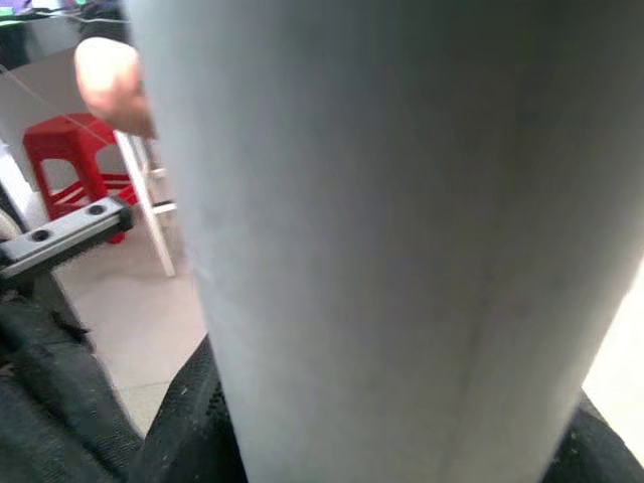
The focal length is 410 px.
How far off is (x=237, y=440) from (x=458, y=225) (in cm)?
4.9

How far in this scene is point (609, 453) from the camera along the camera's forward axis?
0.194 ft

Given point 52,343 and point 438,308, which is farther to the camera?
point 52,343

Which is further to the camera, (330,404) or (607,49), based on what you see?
(330,404)

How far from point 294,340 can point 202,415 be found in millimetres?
22

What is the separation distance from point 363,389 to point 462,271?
2.2cm

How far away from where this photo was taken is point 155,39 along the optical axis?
1.72 inches

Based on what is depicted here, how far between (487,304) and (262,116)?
0.033 meters

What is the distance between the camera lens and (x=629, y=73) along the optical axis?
0.038 m

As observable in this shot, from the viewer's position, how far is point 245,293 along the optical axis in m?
0.053

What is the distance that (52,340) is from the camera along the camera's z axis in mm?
120

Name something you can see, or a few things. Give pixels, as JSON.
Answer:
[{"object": "red stool", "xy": [70, 167]}]

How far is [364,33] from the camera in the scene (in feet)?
0.123

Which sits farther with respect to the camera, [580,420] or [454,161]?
[580,420]

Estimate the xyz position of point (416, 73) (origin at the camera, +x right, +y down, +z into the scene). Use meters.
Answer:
(0.009, -0.015, 0.038)

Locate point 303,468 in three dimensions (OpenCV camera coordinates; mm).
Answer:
(-3, 36, 63)

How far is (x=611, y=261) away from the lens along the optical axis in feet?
0.158

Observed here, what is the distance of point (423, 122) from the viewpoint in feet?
0.129
